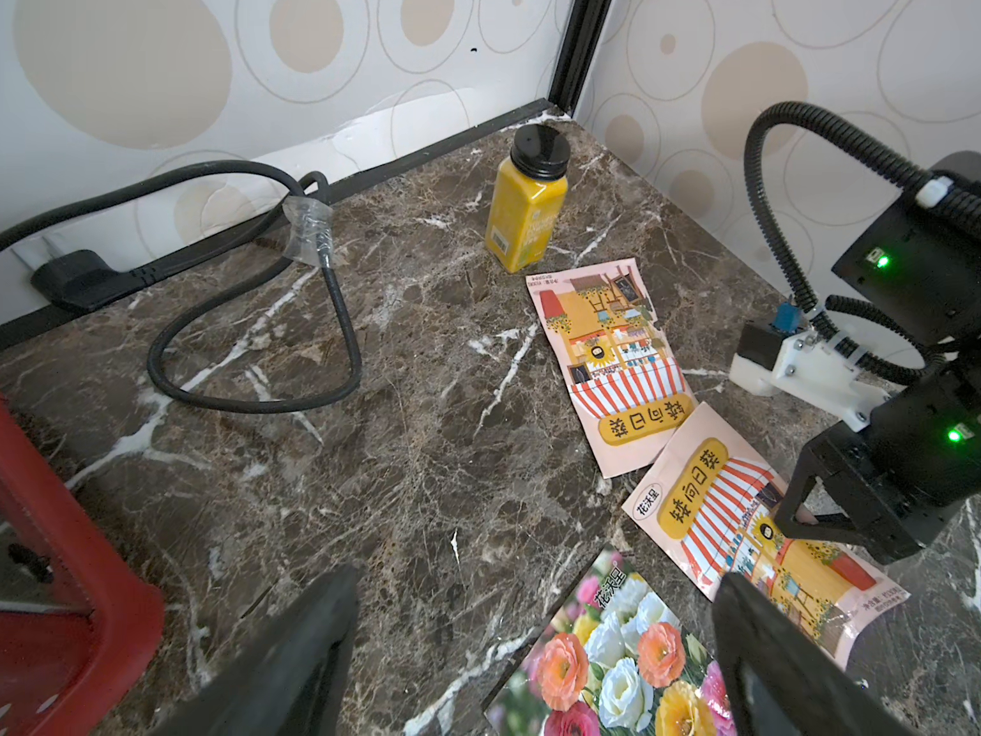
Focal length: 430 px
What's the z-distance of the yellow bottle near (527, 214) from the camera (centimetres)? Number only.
32.5
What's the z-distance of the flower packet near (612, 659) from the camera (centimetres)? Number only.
25.5
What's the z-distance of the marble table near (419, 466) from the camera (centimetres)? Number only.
28.3
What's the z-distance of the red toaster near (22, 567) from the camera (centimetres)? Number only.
16.5
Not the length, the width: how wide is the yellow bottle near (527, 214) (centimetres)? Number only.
5.3
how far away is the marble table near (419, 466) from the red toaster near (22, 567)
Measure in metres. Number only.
0.170
